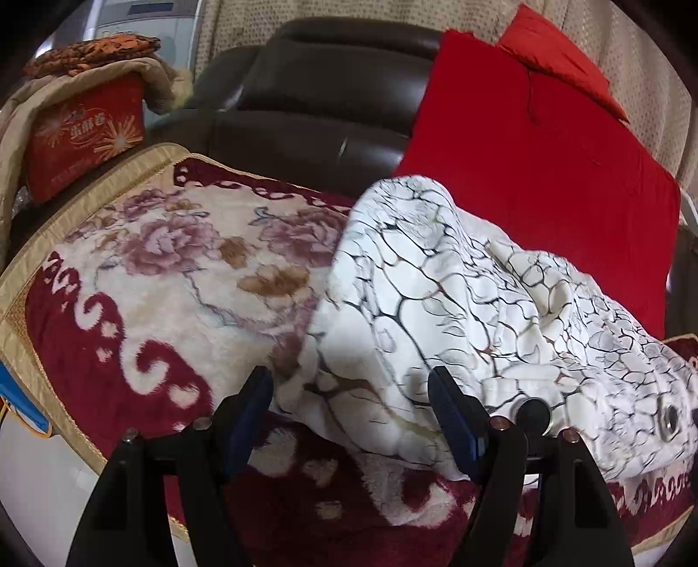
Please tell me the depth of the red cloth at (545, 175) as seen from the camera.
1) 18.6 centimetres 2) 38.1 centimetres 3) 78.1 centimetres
2
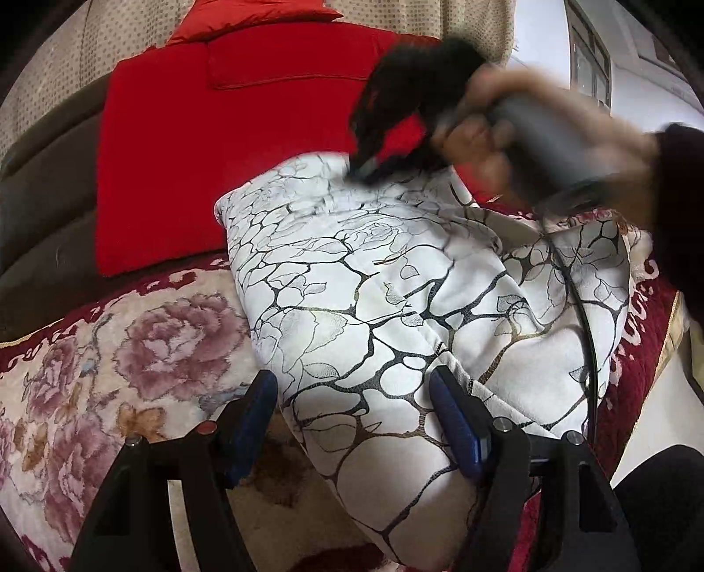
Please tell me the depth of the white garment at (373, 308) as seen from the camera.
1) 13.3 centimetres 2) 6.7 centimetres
1
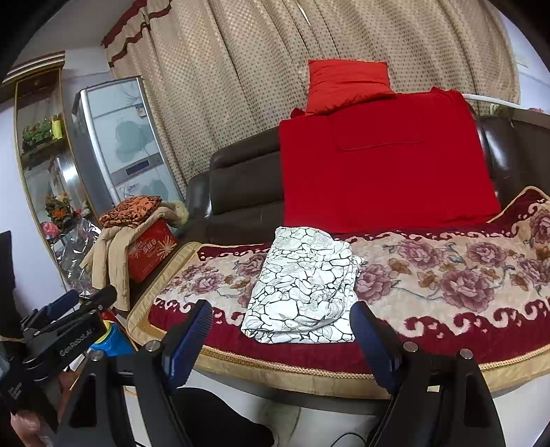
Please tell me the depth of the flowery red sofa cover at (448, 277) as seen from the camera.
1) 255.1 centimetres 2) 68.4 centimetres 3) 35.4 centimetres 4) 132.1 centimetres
3
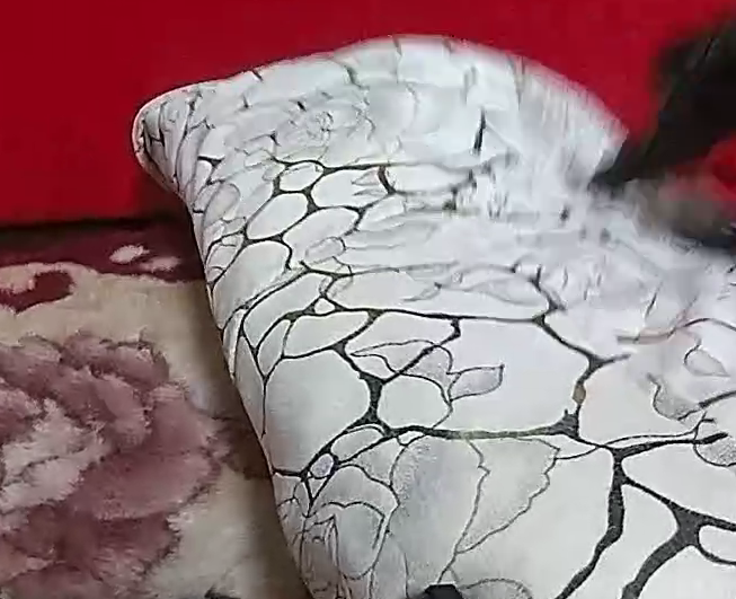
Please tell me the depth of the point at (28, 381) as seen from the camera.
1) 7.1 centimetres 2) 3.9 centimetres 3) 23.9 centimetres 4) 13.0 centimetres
3
